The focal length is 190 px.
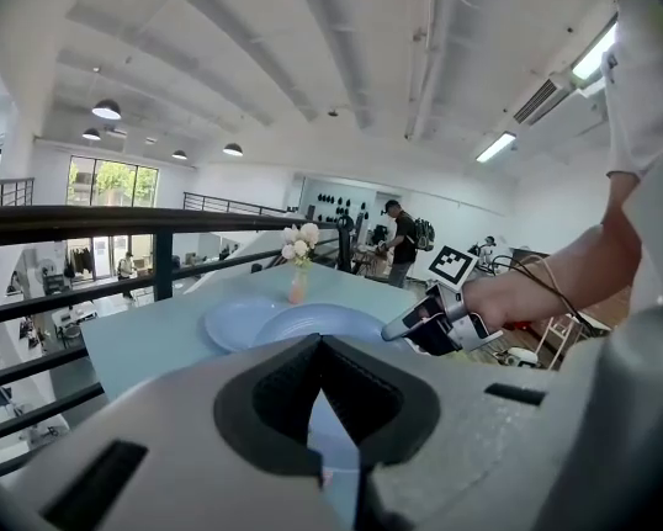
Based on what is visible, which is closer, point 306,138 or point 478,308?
point 478,308

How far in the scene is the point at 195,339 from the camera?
0.364m

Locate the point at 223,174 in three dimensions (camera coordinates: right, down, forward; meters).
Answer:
(-3.541, -2.970, 5.071)

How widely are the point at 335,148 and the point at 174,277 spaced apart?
4.911m

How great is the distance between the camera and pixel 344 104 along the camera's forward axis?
317.1cm

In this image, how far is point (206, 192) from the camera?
5295 millimetres

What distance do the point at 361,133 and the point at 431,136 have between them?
174.0 centimetres

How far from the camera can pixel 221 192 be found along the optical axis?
5.232m

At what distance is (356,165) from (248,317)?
472.6 cm

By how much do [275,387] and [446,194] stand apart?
5106 millimetres

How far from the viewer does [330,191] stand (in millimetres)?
5230

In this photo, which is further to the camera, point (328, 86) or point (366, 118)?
point (366, 118)

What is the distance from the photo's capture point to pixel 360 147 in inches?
163.12

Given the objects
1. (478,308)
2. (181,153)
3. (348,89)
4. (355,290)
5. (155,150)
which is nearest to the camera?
(478,308)

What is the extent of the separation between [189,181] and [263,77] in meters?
4.658

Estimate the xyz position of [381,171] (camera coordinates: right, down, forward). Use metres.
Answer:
(1.269, -2.292, 4.197)

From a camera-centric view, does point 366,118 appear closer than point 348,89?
No

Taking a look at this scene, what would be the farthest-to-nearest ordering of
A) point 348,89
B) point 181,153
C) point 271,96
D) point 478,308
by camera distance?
point 181,153 → point 271,96 → point 348,89 → point 478,308

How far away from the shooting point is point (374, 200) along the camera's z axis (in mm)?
5066

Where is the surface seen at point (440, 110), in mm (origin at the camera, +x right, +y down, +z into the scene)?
(2148, -2859, 2564)

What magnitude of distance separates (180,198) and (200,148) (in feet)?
6.441

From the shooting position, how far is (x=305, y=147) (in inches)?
174.21

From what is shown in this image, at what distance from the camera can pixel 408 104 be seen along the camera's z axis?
8.501 feet
